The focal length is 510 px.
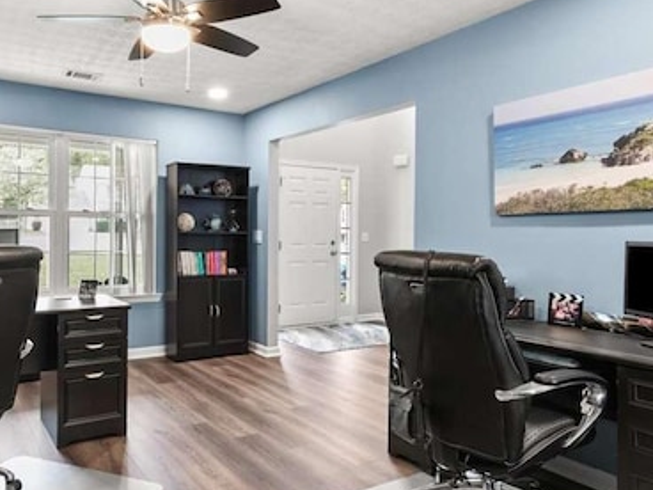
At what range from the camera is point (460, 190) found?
3638 millimetres

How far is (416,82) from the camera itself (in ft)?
12.9

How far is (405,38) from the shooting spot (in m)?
3.74

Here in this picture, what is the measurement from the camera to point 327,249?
721 centimetres

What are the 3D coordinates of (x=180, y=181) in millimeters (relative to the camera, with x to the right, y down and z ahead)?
(-1544, -662, 5152)

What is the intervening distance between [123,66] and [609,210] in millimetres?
3536

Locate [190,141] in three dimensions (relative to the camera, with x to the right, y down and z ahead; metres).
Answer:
(-1.51, -1.15, 5.44)

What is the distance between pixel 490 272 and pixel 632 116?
4.70 feet

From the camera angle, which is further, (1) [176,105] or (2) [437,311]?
(1) [176,105]

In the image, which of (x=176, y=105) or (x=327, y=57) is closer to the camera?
(x=327, y=57)

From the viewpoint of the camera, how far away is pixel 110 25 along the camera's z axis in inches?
125

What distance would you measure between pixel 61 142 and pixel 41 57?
1.03 meters

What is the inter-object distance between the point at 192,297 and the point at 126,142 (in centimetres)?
172

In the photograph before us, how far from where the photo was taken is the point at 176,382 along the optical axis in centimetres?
430

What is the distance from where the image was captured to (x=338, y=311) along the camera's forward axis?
7375 mm

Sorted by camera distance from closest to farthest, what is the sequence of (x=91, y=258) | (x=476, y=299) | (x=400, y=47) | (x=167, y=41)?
(x=476, y=299) < (x=167, y=41) < (x=400, y=47) < (x=91, y=258)

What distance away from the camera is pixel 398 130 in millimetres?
7661

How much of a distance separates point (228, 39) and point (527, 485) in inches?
109

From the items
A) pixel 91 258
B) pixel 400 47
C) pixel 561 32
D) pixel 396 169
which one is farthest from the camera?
pixel 396 169

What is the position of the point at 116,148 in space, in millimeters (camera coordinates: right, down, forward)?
(-2144, -988, 4901)

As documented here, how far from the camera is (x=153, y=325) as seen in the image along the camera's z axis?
519cm

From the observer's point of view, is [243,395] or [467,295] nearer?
[467,295]

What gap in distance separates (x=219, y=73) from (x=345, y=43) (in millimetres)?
1195
